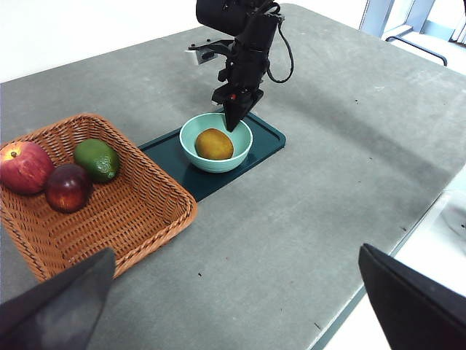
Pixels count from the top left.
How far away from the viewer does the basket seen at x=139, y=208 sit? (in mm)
Maybe 495 mm.
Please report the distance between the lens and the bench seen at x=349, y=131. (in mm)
Around 683 mm.
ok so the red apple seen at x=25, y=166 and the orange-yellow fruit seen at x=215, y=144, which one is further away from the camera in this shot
The farther one is the orange-yellow fruit.
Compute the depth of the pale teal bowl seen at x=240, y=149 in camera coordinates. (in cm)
Somewhere near 57.6 cm.
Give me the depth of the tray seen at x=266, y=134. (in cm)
The tray seen at x=266, y=134 sits about 65.0 cm away.
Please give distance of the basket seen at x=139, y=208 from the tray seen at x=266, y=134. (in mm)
I get 286 mm.
